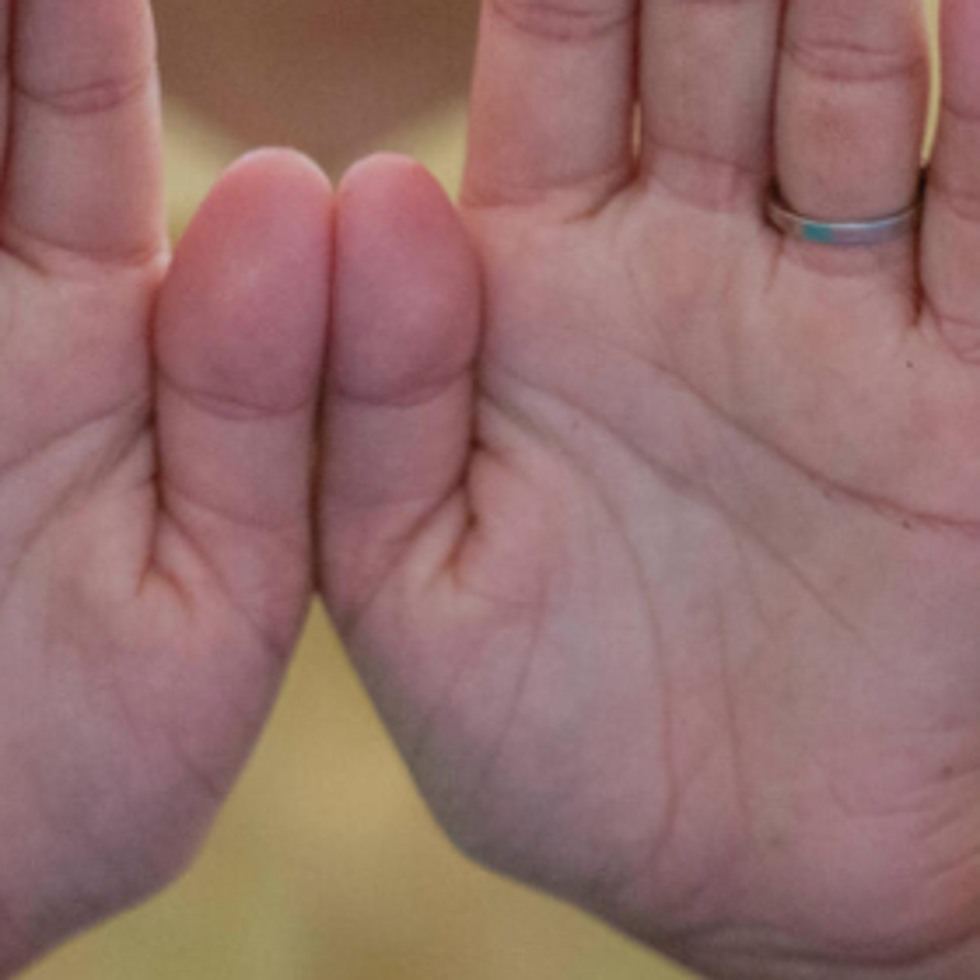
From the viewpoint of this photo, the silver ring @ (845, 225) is 350 millimetres away.
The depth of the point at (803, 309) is 353 millimetres.
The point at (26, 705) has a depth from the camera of 362 millimetres.
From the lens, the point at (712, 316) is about 358 millimetres away.
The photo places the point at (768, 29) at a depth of 348 millimetres.
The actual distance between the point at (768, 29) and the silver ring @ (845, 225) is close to 26 millimetres.
